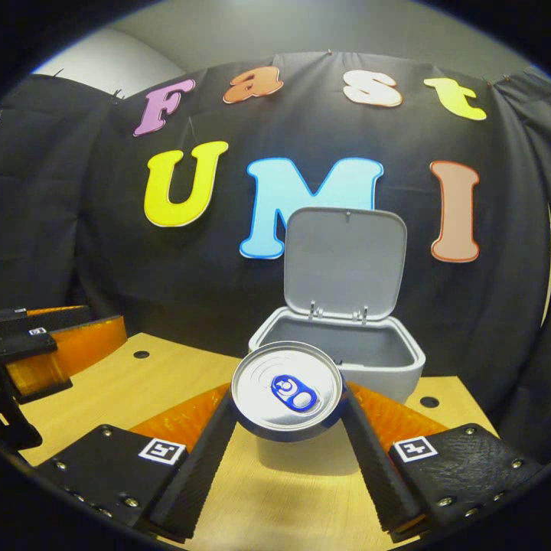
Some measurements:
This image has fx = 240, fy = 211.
The true width of the lid at (343, 242) is 192 mm.
The z-distance from the camera to the pop can is 123 mm.
